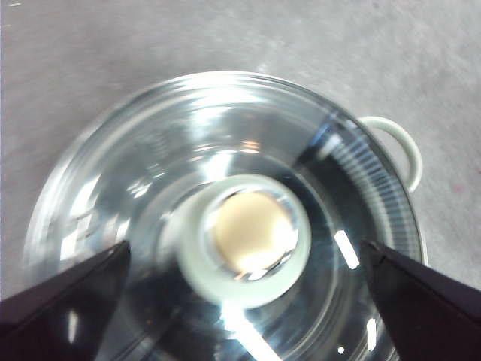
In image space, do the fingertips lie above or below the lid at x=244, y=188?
below
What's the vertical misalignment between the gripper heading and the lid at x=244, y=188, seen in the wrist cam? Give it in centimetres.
0.4cm up
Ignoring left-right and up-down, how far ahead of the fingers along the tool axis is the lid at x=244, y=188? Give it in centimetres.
5.5cm
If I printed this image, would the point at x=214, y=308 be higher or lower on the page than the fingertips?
lower
